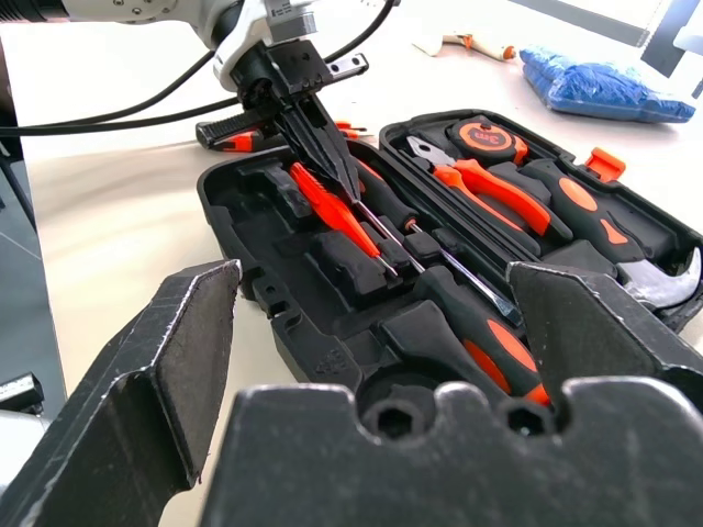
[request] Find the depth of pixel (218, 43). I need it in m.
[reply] That's 0.283 metres.
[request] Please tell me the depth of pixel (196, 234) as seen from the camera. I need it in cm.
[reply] 28.7 centimetres, roughly.
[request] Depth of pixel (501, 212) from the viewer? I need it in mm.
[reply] The camera is 307 millimetres from pixel (501, 212).
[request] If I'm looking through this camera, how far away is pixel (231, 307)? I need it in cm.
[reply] 9.7 centimetres, roughly.
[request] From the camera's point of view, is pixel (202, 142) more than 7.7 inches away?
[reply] yes
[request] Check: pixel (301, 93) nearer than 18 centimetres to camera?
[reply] no
